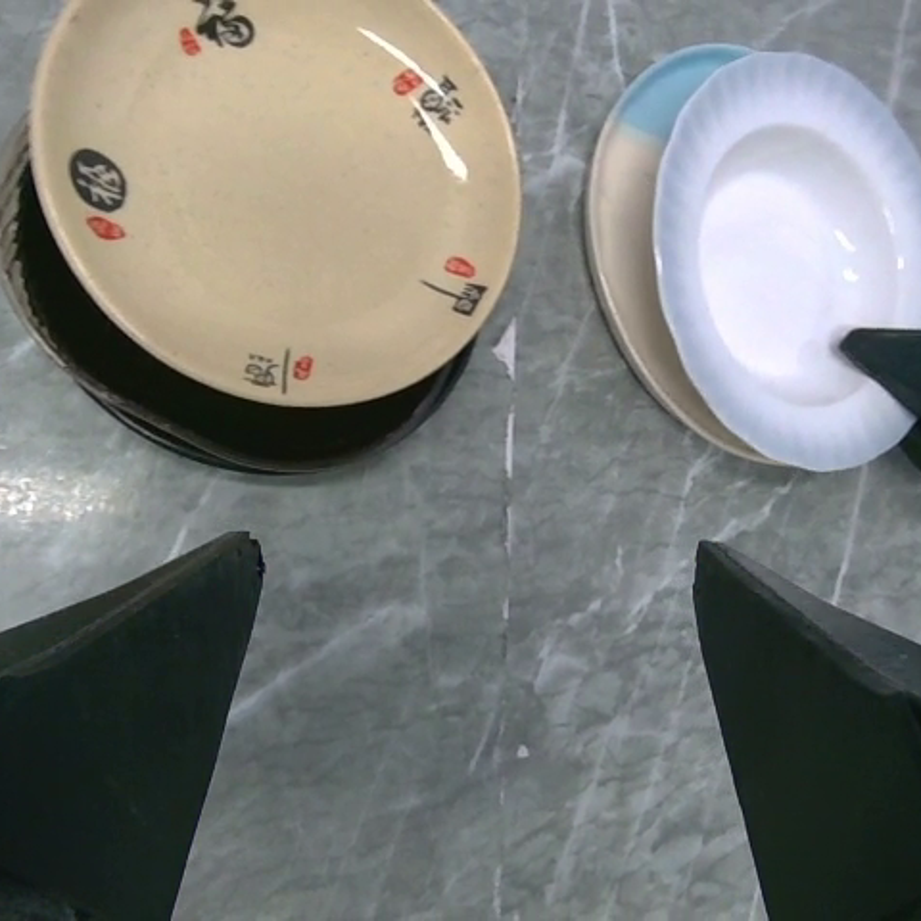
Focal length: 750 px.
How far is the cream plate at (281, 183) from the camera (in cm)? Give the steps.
Actual size ≈ 15.0 cm
Edge pixels: (45, 203), (519, 203)
Apparent size = 519 − 45 = 474 px
Depth = focal length × actual size / apparent size = 750 × 15.0 / 474 = 23.7 cm
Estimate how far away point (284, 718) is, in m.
0.26
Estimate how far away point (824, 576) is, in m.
0.38
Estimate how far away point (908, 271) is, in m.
0.36
